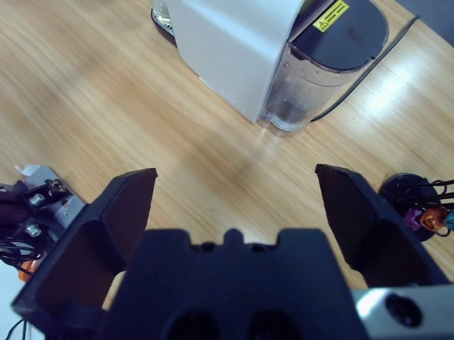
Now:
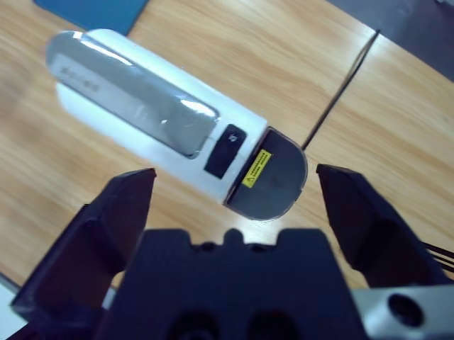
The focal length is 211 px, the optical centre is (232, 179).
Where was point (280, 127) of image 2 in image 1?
hidden
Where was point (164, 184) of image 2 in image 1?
[186, 101]
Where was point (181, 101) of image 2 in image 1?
out of view
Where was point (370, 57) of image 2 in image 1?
[412, 34]
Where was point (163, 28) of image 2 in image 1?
out of view
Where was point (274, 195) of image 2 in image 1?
[350, 47]
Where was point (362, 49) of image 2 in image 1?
[404, 26]
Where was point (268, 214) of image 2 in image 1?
[340, 66]
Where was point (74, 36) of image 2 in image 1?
out of view
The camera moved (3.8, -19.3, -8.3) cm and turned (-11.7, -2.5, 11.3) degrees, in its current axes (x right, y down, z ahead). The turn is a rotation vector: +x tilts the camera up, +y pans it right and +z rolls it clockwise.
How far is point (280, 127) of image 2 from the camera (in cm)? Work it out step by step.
Same point in image 1: hidden, so can't triangulate
Estimated depth ≈ 40.3 cm
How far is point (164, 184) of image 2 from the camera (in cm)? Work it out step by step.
Same point in image 1: (186, 101)
Lens distortion: small
With the camera's turn undone = (186, 101) rotated by (11.7, 2.5, -11.3) degrees = (171, 60)
Shift in y = 60 - 184 = -124 px
Pixels from centre = 60 - 179 = -119 px
Depth = (focal length × move down - pixels from centre × move ahead) / shift = (211 × (-19.3) - (-119) × (-8.3)) / (-124) = (-4072.3 - 987.7) / (-124) = -5060 / (-124) = 40.8 cm
